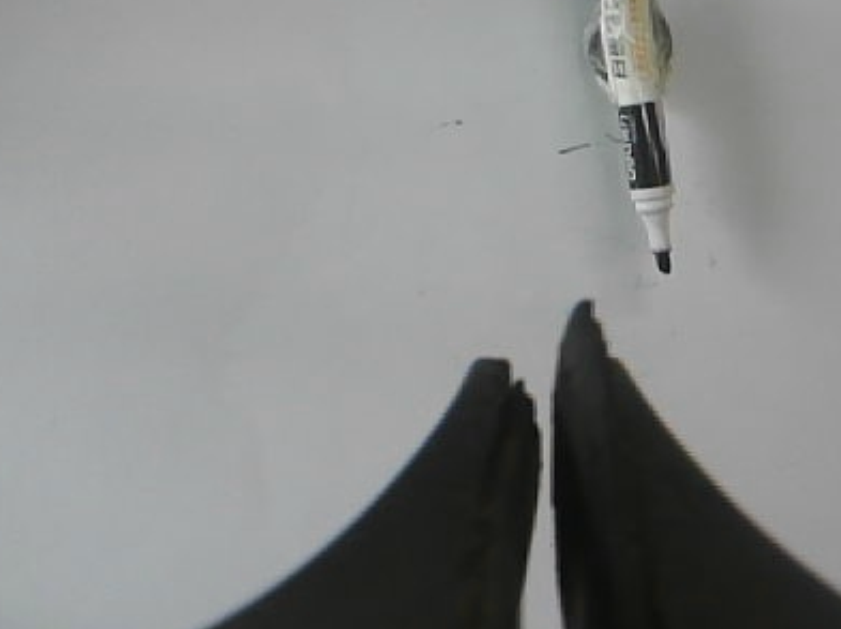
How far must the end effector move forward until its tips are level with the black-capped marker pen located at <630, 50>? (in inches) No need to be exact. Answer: 9 in
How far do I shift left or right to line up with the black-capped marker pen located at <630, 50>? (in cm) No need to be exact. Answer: 3 cm to the right
